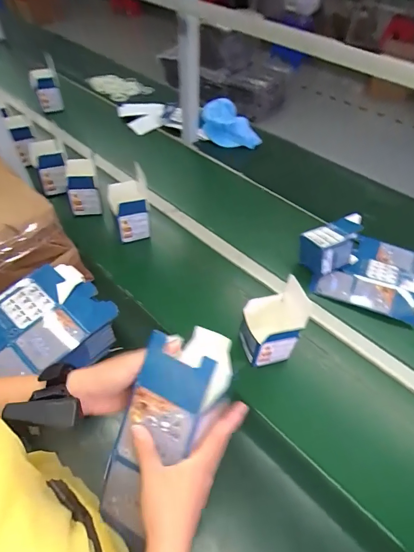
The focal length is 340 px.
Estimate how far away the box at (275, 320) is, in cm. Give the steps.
Edges: (288, 276), (287, 359)
Actual size ≈ 16.1 cm
Apparent size = √((288 − 287)² + (359 − 276)²) = 83 px
Depth = focal length × actual size / apparent size = 340 × 16.1 / 83 = 66.0 cm
